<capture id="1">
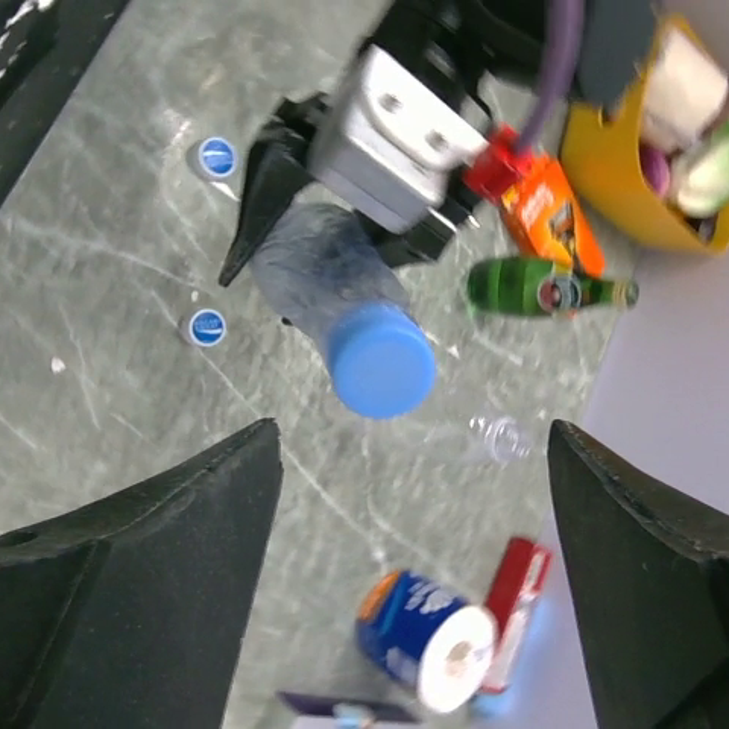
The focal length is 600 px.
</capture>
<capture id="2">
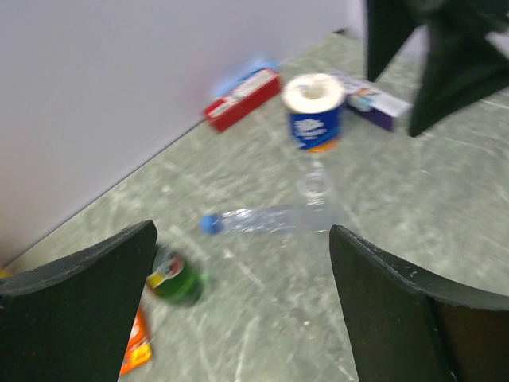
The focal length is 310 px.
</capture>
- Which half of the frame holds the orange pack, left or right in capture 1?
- Right.
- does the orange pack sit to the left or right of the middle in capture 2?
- Left.
